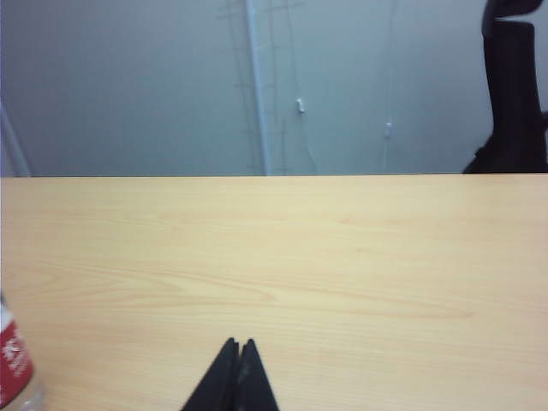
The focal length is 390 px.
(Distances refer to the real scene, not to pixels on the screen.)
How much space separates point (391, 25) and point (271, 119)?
67.8cm

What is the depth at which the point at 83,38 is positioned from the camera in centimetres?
202.0

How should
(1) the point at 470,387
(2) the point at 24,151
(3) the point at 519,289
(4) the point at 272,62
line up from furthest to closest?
(2) the point at 24,151 → (4) the point at 272,62 → (3) the point at 519,289 → (1) the point at 470,387

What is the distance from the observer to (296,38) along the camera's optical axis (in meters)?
1.77

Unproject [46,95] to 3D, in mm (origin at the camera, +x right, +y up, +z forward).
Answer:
(-1305, 612, 2198)

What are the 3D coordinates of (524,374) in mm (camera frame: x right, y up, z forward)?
(190, -132, 302)

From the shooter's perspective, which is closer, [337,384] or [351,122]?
[337,384]

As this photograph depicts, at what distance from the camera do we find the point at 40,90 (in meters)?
2.20

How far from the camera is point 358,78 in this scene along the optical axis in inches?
69.52

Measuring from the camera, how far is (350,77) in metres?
1.77

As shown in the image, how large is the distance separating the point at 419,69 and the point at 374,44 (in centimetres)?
22.2

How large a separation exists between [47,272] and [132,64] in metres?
1.75

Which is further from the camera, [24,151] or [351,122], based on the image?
[24,151]

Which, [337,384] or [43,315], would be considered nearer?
[337,384]

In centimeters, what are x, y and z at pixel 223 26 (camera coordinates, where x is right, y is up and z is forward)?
(-25.9, 83.4, 183.8)

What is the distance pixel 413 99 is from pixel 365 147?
0.30 meters

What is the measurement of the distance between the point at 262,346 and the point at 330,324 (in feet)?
0.22

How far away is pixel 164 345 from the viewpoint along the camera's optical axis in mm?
373

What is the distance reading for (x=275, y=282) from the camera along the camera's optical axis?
1.464 ft

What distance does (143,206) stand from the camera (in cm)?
70.4

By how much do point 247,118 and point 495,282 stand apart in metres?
1.70

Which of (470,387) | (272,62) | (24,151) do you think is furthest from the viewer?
(24,151)

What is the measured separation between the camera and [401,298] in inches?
15.75
